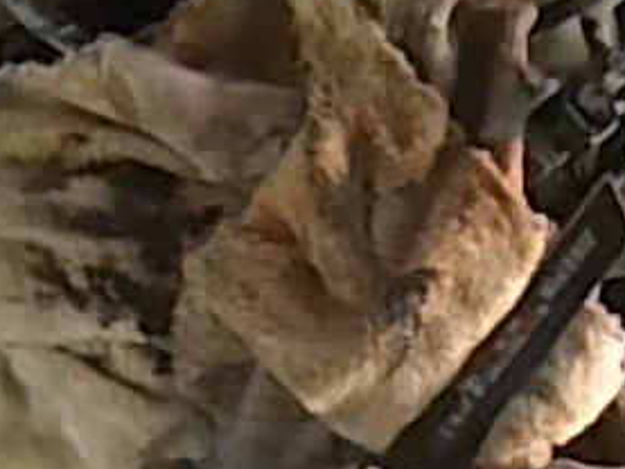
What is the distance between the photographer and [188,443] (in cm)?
43.1

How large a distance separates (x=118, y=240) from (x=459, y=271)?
0.102 metres

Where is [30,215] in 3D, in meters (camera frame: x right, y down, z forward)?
(-0.082, -0.006, 0.406)

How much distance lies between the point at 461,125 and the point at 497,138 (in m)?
0.011

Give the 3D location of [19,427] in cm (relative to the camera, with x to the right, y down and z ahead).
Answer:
(-9.2, 6.0, 43.5)

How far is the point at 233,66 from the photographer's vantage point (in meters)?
0.424

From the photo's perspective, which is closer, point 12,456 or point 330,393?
point 330,393

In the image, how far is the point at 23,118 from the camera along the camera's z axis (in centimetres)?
42.7

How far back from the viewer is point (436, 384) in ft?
1.255

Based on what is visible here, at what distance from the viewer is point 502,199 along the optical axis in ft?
1.245

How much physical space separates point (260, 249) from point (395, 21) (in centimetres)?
7.2

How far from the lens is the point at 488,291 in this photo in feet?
1.251

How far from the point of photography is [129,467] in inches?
16.56

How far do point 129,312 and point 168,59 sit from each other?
75mm

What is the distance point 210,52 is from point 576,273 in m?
0.128

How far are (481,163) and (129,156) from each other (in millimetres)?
107

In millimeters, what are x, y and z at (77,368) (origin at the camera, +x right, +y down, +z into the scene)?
(-70, 40, 413)

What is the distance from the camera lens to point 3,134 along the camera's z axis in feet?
1.385

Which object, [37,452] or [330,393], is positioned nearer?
[330,393]

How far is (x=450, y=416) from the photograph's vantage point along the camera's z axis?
38.9cm
